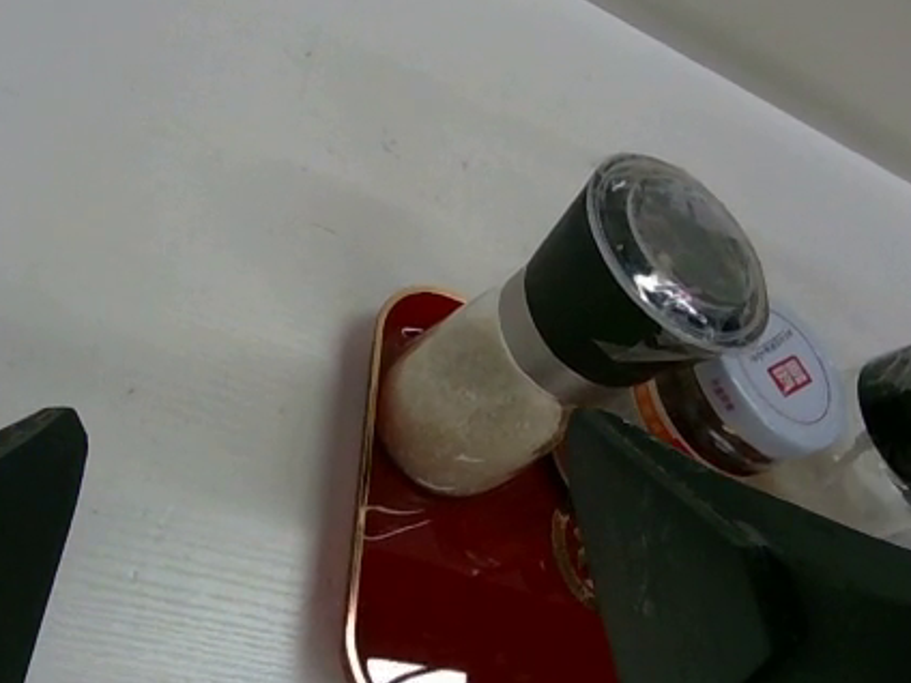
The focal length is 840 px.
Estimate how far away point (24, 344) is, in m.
0.271
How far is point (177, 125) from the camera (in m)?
0.343
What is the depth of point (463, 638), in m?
0.289
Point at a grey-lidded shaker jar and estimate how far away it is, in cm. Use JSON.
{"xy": [643, 284], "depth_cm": 21.0}
